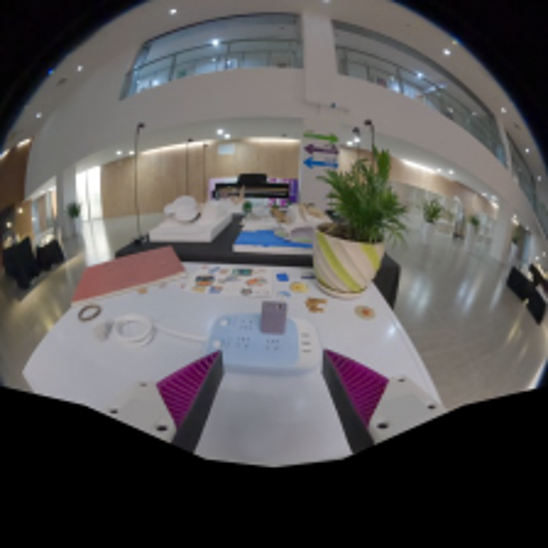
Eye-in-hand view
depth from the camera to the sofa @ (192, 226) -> The camera is 37.5 in from the sofa @ (192, 226).
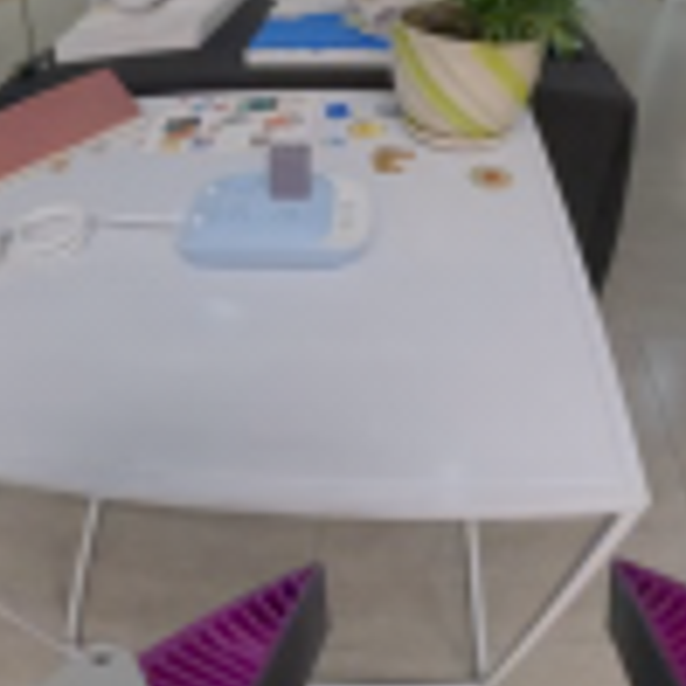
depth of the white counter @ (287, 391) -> The camera is 17.7 in from the white counter @ (287, 391).
